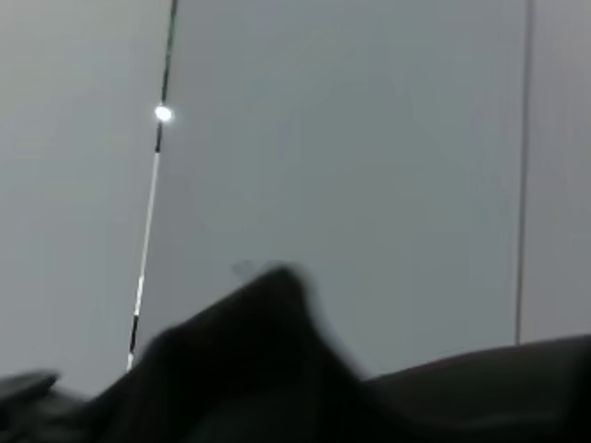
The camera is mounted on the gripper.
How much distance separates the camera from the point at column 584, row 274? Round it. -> about 65 cm
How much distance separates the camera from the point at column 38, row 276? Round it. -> about 87 cm
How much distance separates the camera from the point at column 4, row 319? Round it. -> about 85 cm
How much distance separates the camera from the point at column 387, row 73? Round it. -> about 78 cm
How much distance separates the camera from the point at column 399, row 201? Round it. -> about 75 cm
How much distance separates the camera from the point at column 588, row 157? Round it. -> about 66 cm
